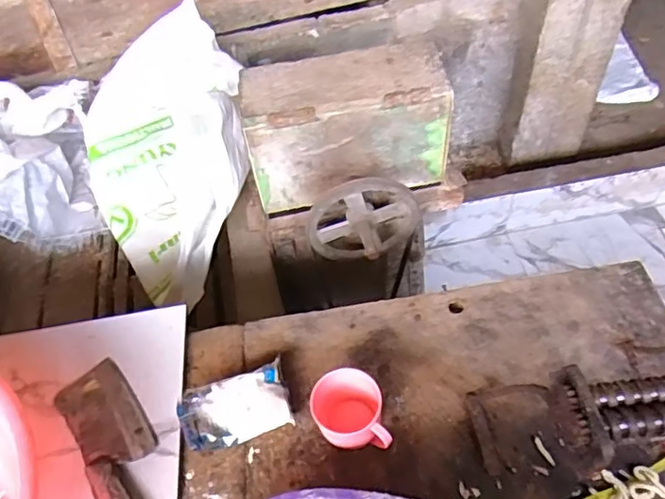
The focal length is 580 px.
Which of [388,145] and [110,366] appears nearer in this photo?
[110,366]

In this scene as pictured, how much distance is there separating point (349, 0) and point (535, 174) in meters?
0.77

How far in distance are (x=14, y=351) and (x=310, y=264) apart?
0.55 metres

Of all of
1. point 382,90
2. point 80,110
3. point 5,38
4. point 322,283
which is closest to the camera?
point 382,90

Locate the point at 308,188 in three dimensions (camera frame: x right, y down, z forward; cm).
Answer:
(-4.5, -11.4, 109.3)

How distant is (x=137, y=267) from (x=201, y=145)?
28.1cm

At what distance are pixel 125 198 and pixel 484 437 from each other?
36.61 inches

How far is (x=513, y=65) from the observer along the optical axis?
1923 millimetres

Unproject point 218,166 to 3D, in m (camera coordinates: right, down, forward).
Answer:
(-0.224, -0.163, 1.148)

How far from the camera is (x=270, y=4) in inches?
65.22

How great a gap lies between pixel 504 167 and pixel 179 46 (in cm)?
124.2

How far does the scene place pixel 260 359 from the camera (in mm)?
750

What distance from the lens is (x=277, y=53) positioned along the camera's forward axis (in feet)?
5.50

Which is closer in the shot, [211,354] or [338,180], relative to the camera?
[211,354]

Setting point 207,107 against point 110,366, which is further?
point 207,107

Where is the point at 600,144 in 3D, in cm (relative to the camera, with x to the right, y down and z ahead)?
(100.4, -39.5, 218.7)

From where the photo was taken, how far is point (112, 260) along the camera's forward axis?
4.606ft

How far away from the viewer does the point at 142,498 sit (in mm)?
632

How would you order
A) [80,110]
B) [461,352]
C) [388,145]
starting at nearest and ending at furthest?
[461,352] < [388,145] < [80,110]

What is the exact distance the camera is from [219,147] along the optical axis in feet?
3.79

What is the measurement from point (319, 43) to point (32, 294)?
3.292ft

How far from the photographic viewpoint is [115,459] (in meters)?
0.66

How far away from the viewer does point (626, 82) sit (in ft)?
7.73
